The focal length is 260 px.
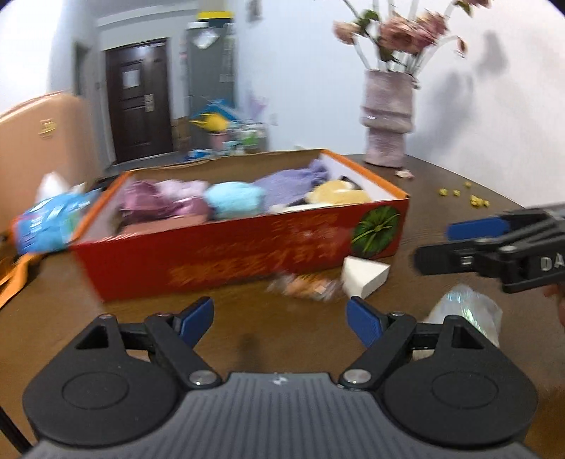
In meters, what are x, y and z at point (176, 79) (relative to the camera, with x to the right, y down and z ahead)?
(-1.759, -2.627, 3.615)

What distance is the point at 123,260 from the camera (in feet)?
0.633

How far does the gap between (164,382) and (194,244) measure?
6.30 inches

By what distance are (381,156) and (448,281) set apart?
0.434 m

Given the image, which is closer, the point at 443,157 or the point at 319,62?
the point at 443,157

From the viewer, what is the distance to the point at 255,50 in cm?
183.0

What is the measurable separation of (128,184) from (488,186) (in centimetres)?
78.6

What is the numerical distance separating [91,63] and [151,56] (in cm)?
107.2

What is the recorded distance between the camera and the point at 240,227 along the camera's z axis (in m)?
0.207

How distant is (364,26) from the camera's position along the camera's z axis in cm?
38.7

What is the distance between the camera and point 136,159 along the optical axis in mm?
3990

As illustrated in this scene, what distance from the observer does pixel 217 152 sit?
2569 mm

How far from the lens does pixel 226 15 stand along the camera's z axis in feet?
7.133

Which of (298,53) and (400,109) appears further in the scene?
(298,53)

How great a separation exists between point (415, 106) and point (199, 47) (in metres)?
2.589

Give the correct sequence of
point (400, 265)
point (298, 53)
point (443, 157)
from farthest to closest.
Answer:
point (298, 53) → point (443, 157) → point (400, 265)

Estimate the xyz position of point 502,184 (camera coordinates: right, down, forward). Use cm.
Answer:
(55.4, -12.9, 47.8)

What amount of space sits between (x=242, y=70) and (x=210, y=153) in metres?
0.949

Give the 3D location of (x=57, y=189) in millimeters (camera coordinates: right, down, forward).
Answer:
(-333, -69, 282)

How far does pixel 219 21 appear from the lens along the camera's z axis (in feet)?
7.123

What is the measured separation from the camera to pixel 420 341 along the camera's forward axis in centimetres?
8.5

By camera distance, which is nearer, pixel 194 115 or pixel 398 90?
pixel 398 90

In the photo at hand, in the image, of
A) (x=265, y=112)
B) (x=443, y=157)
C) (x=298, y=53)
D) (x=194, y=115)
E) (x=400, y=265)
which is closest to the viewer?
(x=400, y=265)
